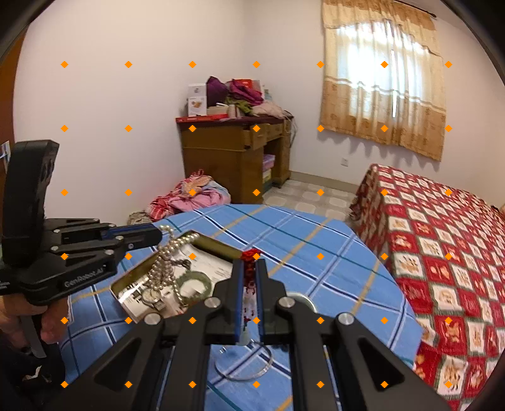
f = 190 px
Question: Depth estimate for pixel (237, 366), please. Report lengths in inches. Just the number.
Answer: 7.3

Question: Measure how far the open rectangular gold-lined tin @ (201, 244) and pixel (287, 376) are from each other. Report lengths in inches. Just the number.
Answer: 10.9

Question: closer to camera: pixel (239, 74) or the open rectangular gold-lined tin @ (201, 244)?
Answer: open rectangular gold-lined tin @ (201, 244)

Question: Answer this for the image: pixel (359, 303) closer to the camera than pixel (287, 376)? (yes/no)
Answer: No.

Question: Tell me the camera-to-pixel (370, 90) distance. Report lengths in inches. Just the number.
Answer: 53.1

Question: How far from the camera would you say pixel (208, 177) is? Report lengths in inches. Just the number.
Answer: 54.5

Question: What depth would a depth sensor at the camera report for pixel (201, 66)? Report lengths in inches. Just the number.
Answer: 49.9

